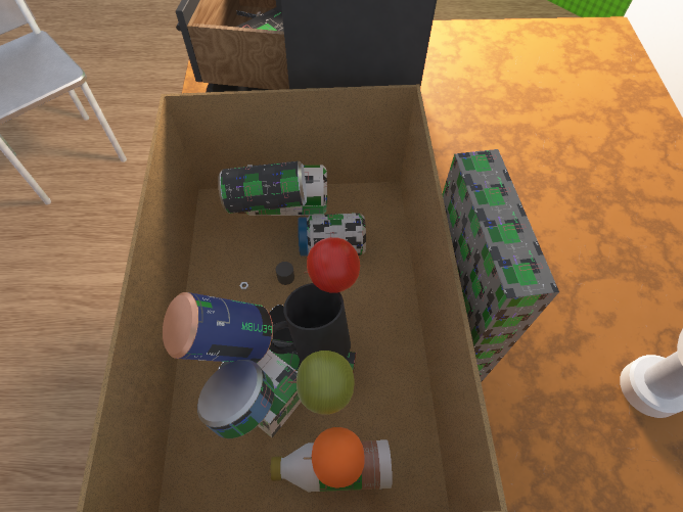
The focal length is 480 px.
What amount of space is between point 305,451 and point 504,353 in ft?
0.947

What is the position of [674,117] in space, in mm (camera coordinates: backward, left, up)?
(-1042, -702, 292)

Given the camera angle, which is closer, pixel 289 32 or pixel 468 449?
pixel 468 449

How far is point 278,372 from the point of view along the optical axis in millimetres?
586

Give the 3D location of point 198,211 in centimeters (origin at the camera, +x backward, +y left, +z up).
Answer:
(-89.0, 26.8, 8.4)

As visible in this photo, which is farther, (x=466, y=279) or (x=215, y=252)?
(x=215, y=252)

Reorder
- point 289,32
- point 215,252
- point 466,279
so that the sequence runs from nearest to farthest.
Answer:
1. point 466,279
2. point 289,32
3. point 215,252

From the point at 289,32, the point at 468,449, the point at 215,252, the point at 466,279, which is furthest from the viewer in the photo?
the point at 215,252

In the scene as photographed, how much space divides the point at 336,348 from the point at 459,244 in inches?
8.47

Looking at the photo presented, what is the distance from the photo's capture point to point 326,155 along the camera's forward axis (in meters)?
0.864

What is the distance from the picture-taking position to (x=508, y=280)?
483 millimetres

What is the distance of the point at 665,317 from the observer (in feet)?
2.588

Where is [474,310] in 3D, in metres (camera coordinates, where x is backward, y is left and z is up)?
(-0.564, -0.157, -0.064)

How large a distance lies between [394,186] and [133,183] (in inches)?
64.32

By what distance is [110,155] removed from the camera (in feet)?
7.388

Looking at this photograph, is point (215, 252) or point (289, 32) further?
point (215, 252)

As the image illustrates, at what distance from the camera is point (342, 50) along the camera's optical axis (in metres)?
0.751

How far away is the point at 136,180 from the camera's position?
2.172m

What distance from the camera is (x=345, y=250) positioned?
1.984 ft

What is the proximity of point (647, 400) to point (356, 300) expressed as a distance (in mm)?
442

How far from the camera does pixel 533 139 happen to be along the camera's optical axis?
3.289ft

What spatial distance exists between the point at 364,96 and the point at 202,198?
1.188 feet

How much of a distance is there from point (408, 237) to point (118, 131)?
2.004 metres
